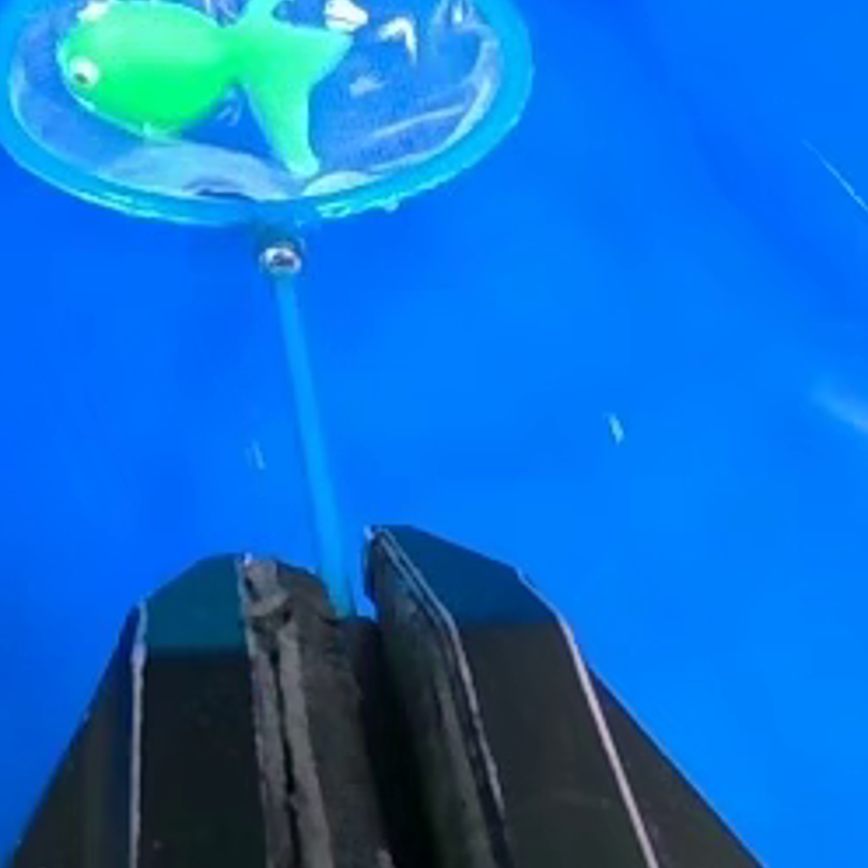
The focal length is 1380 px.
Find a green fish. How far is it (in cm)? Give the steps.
Pixel: (148, 71)
Edge pixels: (97, 0), (337, 63)
Span in pixels = √((337 − 97)² + (63 − 0)²) = 248 px
Physical span ≈ 3.5 cm
Distance = focal length × physical span ÷ span in pixels = 1380 × 3.5 ÷ 248 = 19.5 cm
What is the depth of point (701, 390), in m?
0.20
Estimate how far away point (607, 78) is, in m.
0.24
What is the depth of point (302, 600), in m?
0.08
